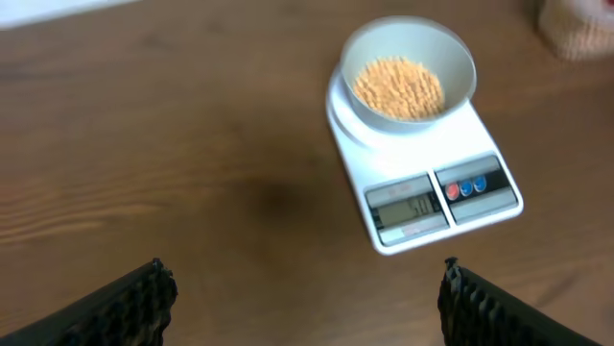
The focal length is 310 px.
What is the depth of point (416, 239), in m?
0.288
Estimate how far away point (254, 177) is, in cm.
33.7
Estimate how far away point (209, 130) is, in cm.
36.5
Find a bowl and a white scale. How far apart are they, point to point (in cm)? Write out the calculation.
Bowl: at (410, 37), depth ≈ 31.9 cm
White scale: at (434, 184), depth ≈ 30.4 cm
Gap in the image plane ≈ 15.1 cm
Depth gap = 31.9 - 30.4 = 1.5 cm
Straight-line distance = √(gap in the image plane² + depth gap²) = √(15.1² + 1.5²) = 15.2 cm
